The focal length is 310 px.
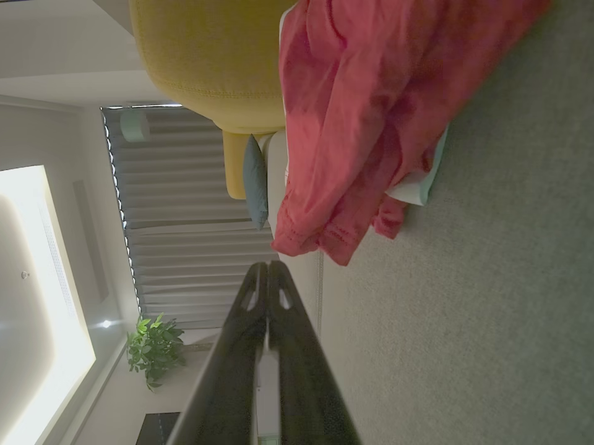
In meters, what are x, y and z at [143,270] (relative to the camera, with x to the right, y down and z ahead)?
(-2.106, 0.656, 3.974)

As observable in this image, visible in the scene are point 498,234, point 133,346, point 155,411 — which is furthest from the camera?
point 133,346

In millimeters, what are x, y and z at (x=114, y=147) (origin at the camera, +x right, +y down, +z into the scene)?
(-2209, -917, 3549)

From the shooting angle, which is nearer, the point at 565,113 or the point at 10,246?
the point at 565,113

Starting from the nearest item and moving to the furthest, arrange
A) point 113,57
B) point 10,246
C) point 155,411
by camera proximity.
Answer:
point 113,57, point 10,246, point 155,411

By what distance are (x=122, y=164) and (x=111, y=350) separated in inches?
94.36

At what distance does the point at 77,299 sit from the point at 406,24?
3.745 meters

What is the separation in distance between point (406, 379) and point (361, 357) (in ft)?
0.270

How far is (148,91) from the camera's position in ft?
7.995

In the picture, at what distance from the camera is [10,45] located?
4.965 ft

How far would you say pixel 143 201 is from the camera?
375.2 cm

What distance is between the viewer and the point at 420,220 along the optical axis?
0.656 ft

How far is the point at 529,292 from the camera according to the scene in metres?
0.133

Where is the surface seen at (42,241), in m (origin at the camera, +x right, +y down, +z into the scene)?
(-2.329, 0.168, 2.536)

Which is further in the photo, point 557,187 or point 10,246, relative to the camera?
point 10,246

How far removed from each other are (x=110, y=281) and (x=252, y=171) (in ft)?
10.678

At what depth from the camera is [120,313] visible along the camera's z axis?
3.999 metres

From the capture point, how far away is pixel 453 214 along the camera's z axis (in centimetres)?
17.3

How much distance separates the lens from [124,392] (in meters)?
3.042

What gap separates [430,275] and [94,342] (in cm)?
427.3

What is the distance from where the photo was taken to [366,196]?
0.532 feet

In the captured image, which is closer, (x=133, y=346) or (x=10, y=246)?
(x=10, y=246)

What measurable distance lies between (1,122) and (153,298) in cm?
269.8
